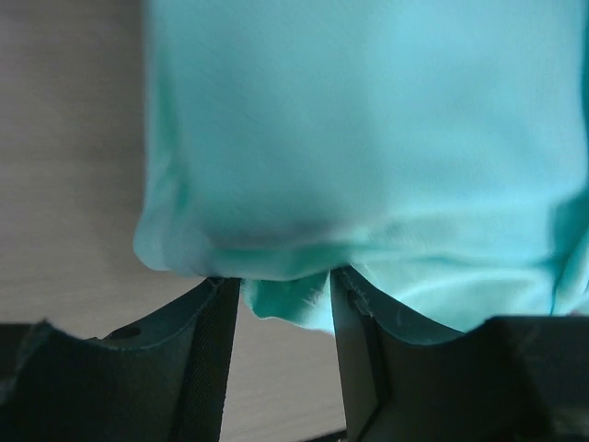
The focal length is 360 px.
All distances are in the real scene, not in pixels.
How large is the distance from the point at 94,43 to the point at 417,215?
0.118m

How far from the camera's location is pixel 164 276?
5.61 inches

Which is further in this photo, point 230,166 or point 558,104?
point 558,104

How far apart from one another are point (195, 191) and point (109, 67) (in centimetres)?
4.1

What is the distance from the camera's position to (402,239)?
0.142 meters

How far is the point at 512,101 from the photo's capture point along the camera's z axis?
0.427ft

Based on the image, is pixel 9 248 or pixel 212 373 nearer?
pixel 212 373

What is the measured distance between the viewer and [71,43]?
93 mm

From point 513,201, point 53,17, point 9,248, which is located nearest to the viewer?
point 53,17

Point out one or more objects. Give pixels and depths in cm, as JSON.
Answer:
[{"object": "crumpled teal t-shirt", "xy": [368, 138], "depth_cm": 11.9}]

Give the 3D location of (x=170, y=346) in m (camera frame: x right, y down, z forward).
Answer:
(-0.022, 0.021, 0.062)

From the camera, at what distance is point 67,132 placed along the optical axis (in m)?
0.104

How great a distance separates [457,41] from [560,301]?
14.8cm

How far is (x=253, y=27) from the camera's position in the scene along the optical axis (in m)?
0.094

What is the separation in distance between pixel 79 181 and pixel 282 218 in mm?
66

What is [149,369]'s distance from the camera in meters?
0.051

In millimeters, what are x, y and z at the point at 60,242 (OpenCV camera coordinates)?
(-80, 7, 122)

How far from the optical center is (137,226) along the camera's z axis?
4.83 inches
